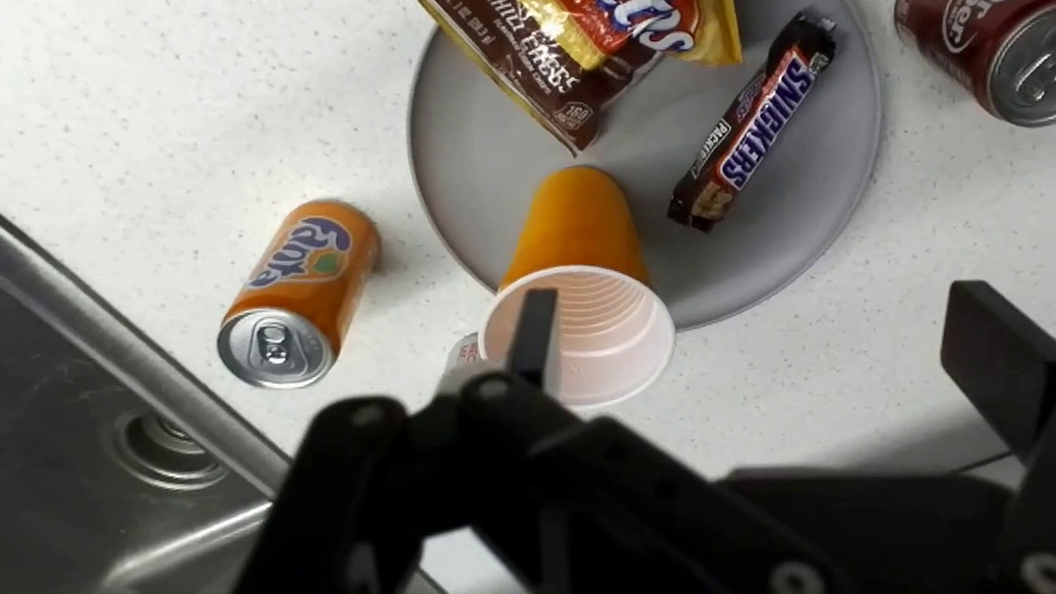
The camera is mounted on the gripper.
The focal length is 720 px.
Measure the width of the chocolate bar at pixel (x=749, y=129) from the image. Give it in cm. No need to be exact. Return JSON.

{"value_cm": 3}

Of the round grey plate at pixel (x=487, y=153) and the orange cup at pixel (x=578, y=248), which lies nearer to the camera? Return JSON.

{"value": "orange cup"}

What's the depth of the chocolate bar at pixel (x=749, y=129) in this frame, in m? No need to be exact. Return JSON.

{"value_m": 0.38}

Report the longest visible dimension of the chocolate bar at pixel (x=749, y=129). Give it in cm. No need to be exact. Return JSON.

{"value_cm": 14}

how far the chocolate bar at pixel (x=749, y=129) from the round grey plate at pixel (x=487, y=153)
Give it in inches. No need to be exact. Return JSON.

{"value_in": 6}

